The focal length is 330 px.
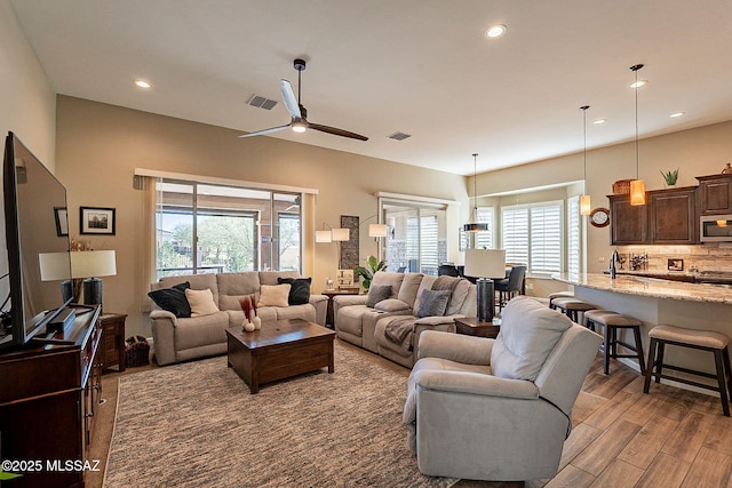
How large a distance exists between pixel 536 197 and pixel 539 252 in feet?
4.38

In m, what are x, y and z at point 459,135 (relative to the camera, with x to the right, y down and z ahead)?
(1.57, -1.83, 5.55)

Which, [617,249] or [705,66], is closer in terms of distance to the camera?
[705,66]

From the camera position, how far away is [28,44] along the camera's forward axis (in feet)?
9.70

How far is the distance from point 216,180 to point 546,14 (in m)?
4.55

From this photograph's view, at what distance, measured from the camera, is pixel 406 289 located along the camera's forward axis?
14.8 feet

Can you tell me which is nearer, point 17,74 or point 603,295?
point 17,74

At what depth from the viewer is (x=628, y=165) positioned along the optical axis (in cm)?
587

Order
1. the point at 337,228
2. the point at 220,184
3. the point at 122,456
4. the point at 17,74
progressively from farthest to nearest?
1. the point at 337,228
2. the point at 220,184
3. the point at 17,74
4. the point at 122,456

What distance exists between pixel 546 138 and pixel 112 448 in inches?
267

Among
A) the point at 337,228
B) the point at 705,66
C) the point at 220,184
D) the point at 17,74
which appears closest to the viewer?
the point at 17,74

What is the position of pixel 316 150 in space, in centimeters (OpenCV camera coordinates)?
(-93, -175, 616)

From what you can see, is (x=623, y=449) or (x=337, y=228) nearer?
(x=623, y=449)

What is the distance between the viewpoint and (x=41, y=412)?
1.68 m

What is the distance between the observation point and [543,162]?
7137 mm

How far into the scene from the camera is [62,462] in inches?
68.1

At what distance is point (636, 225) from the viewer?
564cm

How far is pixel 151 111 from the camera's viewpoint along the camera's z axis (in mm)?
4602

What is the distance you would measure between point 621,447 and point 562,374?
1.07 m

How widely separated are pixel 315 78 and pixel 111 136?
9.59ft

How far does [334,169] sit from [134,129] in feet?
10.4

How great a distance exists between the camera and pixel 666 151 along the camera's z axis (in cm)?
545

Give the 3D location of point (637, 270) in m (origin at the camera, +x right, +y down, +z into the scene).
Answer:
(4.72, 0.46, 5.73)
